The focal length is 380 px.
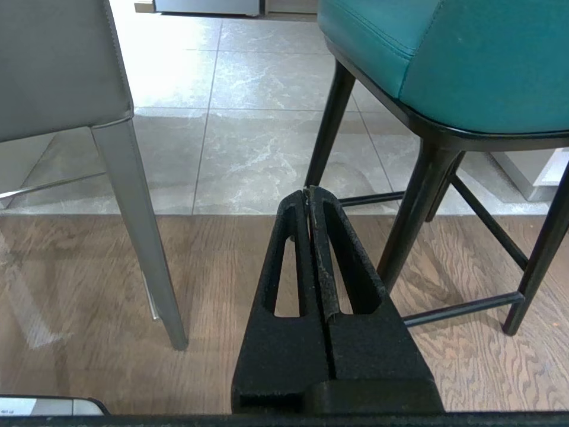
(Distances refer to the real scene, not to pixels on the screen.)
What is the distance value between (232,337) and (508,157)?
99.0cm

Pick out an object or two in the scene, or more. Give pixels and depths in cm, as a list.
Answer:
- teal stool (490,59): 34.9 cm

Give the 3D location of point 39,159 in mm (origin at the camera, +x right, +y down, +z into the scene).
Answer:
(-760, -166, 1175)

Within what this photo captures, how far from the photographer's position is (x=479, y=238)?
3.477 ft

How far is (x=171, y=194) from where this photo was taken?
111.4 centimetres

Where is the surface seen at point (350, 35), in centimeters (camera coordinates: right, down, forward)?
(8.8, -23.7, 51.5)

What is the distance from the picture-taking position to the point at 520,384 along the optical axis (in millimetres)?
772

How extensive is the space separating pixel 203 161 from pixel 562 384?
107.4cm

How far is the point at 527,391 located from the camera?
2.497 ft

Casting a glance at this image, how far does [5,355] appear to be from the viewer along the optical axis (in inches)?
29.42

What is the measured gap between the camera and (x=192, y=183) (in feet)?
3.778

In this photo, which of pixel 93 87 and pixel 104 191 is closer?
pixel 93 87

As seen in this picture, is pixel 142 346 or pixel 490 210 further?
pixel 490 210

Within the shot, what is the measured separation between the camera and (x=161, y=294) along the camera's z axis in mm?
626

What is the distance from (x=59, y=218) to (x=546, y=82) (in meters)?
1.073

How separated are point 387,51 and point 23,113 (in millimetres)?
389

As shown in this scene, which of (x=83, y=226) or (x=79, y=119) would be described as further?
(x=83, y=226)

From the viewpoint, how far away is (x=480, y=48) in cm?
34.7
